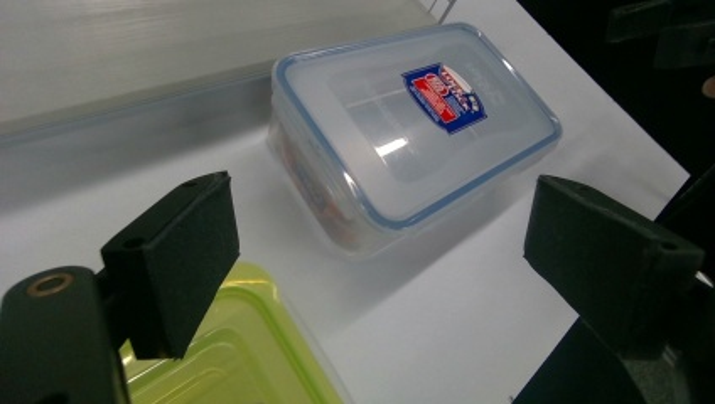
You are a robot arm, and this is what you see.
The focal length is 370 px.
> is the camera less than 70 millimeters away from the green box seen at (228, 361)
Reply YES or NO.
NO
